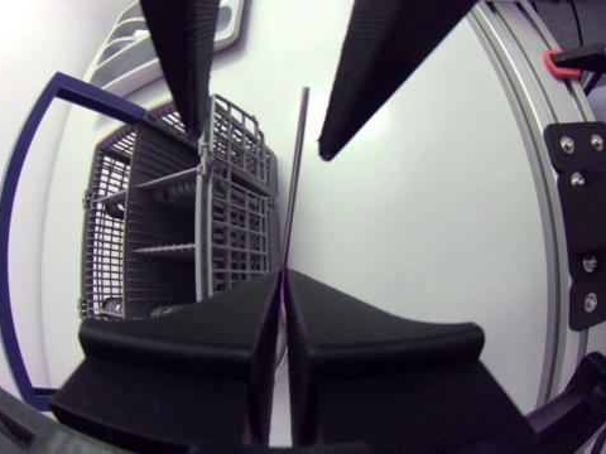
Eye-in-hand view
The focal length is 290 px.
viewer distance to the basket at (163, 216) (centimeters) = 21.4
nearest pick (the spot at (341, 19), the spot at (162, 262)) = spot at (162, 262)
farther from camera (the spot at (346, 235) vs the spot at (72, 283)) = spot at (72, 283)
